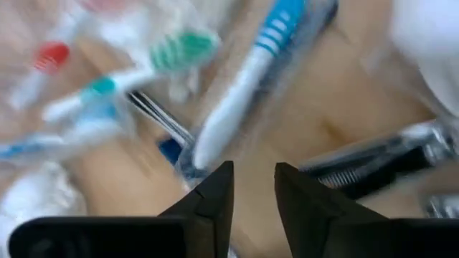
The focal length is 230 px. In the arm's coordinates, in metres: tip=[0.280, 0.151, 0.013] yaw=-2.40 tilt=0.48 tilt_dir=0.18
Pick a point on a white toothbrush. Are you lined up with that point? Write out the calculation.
White toothbrush: pixel (222, 125)
Spot straight below the gripper: (263, 160)
Offset right in the picture: about -0.016 m
Offset up in the picture: about 0.020 m
Picture right, in the arm's axes = (cos(yaw), sin(yaw)) = (cos(-2.40), sin(-2.40)) = (-0.737, -0.675)
Picture up, in the arm's axes = (-sin(yaw), cos(yaw)) = (0.675, -0.737)
Move = offset right * picture right + offset up * picture up = -0.016 * (-0.737, -0.675) + 0.020 * (0.675, -0.737) = (0.025, -0.004) m
New position = tip + move = (0.280, 0.151) + (0.025, -0.004) = (0.305, 0.147) m
Length of the move = sqrt(0.025^2 + (-0.004)^2) = 0.025 m
Lined up (within 0.02 m)? 0.025 >= 0.02, so no
